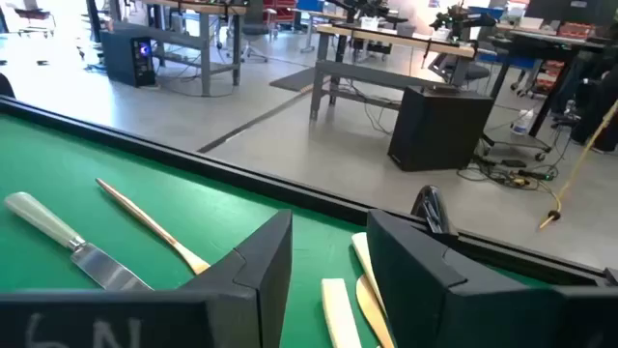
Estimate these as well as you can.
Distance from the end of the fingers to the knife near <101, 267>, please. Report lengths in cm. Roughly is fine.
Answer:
roughly 22 cm
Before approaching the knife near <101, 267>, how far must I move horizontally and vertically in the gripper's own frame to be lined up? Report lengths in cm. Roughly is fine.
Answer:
17 cm to the left, 10 cm down
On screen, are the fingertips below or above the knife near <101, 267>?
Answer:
above
